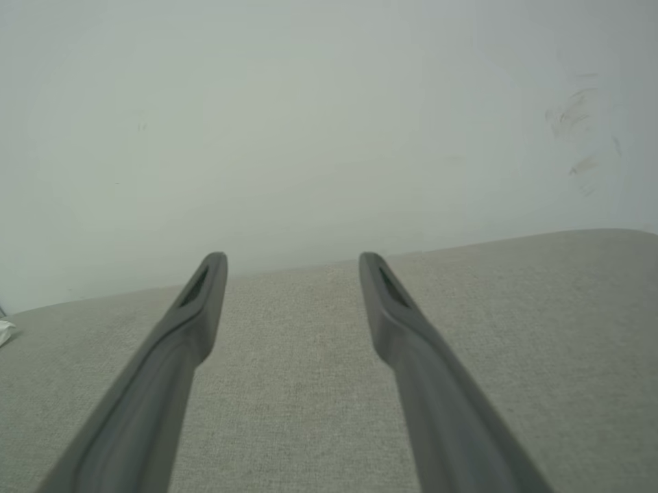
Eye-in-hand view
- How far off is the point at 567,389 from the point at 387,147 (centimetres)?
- Best guess: 45.0 cm.
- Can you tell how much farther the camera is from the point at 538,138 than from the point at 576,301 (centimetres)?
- The point at 538,138 is 25.0 cm farther back.
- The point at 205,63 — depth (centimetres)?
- Somewhere near 55.2 cm.
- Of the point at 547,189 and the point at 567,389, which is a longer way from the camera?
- That's the point at 547,189.
